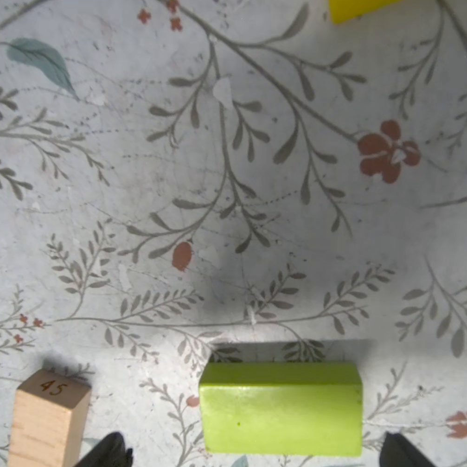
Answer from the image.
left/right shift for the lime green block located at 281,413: right 0.3 inches
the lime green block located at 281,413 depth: 4.6 inches
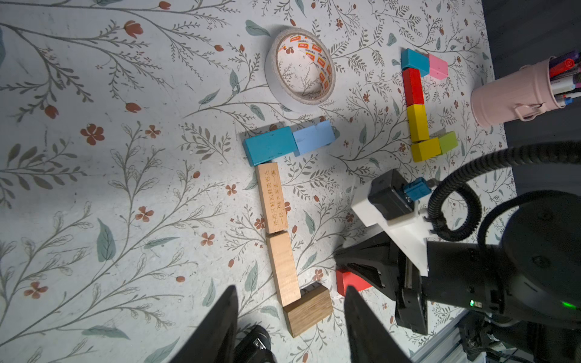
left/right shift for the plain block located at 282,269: left 0.3 inches
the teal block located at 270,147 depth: 9.2 inches
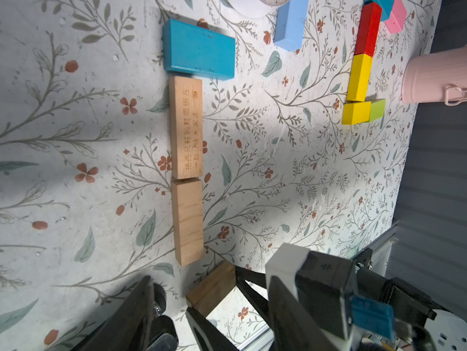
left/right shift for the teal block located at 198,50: left 0.3 inches
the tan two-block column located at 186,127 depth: 6.2 inches
